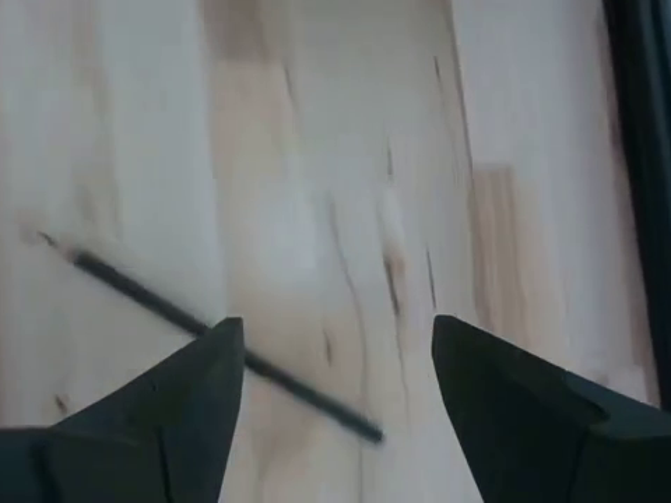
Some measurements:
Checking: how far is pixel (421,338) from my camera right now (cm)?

about 22.6 cm

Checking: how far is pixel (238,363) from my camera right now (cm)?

about 9.4 cm

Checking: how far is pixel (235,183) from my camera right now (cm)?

about 20.7 cm

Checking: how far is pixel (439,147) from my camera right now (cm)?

about 23.6 cm

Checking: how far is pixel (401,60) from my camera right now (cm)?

about 23.4 cm

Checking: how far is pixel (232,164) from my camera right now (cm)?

about 20.7 cm

